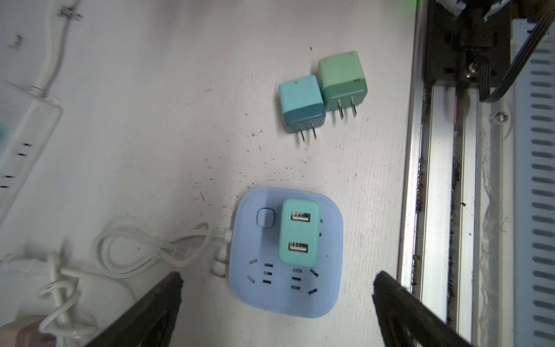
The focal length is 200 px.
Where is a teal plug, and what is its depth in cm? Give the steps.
Location: (298, 233)
Opposite edges: (280, 231), (319, 234)
Size in pixels = sqrt((319 - 280)**2 + (234 - 231)**2) = 39 px
Physical size ~ 2.6 cm
Distance from the camera = focal length * physical size / size in pixels = 200 * 2.6 / 39 = 13.3 cm
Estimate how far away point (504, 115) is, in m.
0.185
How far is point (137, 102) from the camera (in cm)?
25.4
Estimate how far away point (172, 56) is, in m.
0.257
